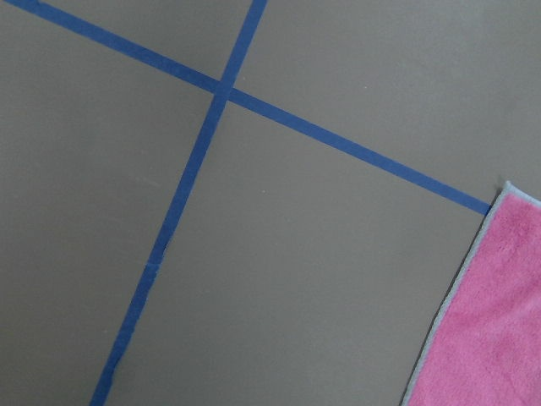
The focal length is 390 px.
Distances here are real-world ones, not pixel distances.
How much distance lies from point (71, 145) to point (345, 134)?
20.2cm

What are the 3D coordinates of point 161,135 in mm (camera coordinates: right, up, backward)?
(-79, 50, -284)

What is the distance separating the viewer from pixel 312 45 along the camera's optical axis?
30.1 centimetres

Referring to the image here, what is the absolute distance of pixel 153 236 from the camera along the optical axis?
0.287 meters

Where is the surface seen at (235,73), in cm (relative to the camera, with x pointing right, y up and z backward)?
(-2.6, 9.8, -29.2)

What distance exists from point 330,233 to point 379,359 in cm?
11.6

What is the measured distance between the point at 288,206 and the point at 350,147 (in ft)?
0.224

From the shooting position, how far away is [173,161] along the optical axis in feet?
0.941

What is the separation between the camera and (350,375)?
1.061 ft

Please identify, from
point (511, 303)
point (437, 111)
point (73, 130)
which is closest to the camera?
point (73, 130)

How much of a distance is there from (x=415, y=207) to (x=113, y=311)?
25.0 cm

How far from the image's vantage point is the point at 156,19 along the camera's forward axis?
0.279 meters

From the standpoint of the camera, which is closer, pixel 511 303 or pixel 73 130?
pixel 73 130

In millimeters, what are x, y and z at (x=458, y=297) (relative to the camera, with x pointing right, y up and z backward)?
(162, -80, -338)

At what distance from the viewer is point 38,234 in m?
0.272

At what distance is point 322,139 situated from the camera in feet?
1.005

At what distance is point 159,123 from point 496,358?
0.350 metres

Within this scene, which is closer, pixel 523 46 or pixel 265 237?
pixel 265 237

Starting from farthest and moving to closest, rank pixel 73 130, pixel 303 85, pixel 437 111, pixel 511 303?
1. pixel 511 303
2. pixel 437 111
3. pixel 303 85
4. pixel 73 130

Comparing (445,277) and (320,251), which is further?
(445,277)

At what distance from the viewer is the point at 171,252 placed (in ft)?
0.952

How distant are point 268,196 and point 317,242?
2.12 inches

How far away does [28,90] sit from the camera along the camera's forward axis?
26.6 cm
